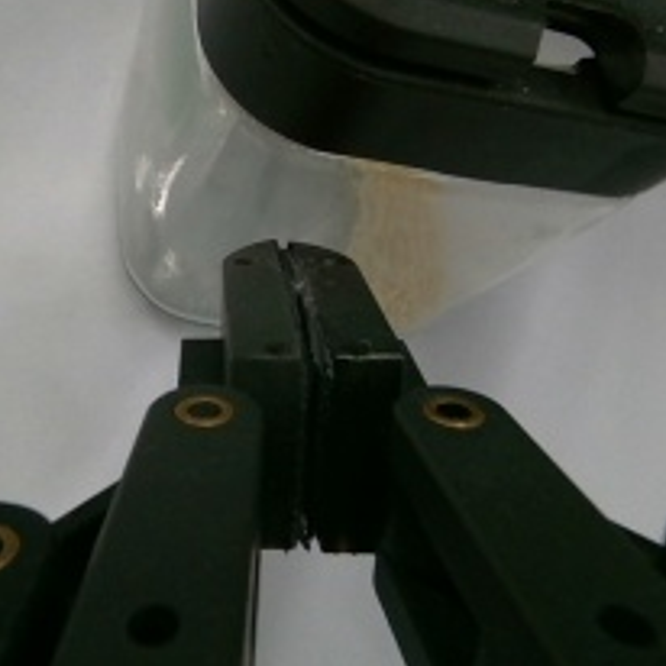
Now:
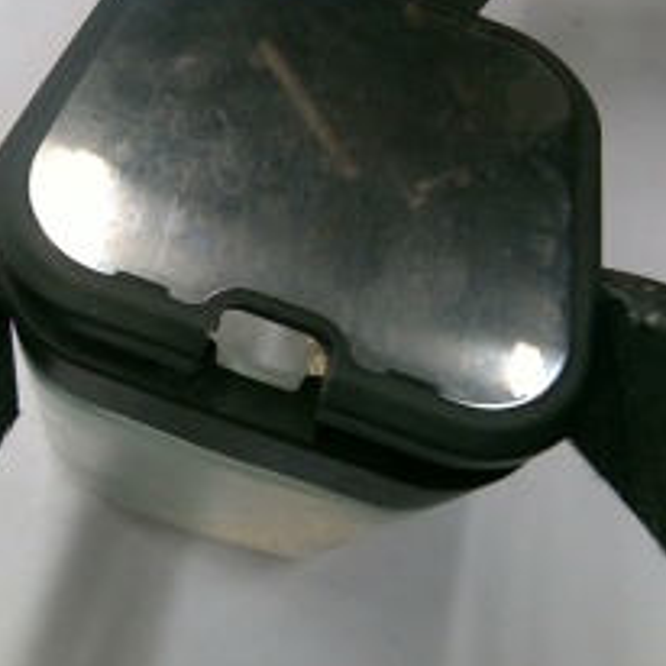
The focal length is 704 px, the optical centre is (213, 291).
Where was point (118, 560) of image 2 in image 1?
[163, 334]
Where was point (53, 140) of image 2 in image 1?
out of view
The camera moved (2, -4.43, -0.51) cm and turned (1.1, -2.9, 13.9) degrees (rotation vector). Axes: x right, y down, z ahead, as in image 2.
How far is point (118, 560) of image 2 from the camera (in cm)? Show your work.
Match in image 1: (163, 334)
Lens distortion: small
Without the rotation = (163, 334) rotated by (-1.1, 2.9, -13.9) degrees = (212, 354)
Parallax in y = 354 - 560 = -206 px
Pixels from centre = 354 - 291 = 63 px
Depth = (focal length · move down - pixels from centre · move ahead) / parallax = (704 · (-4.43) - 63 · (-0.51)) / (-206) = (-3118.72 - (-32.13)) / (-206) = -3086.59 / (-206) = 15.0 cm
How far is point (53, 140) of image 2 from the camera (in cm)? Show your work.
Match in image 1: out of view, so can't triangulate
Depth by eye ≈ 8.0 cm
